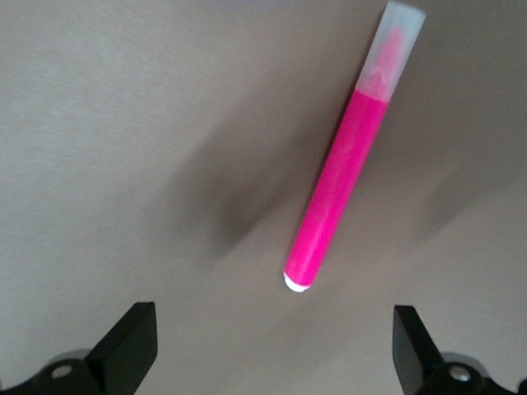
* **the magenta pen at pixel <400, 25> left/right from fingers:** 2 in to the right.
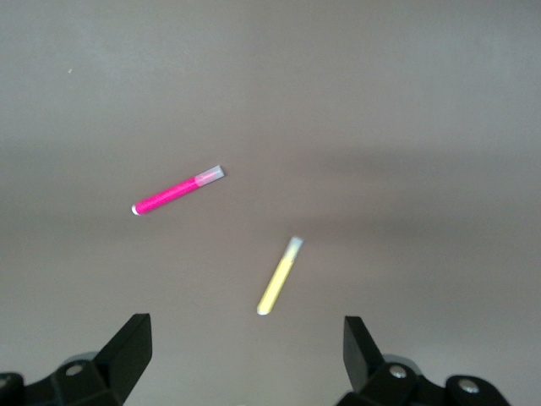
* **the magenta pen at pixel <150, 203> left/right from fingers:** 6 in to the left.
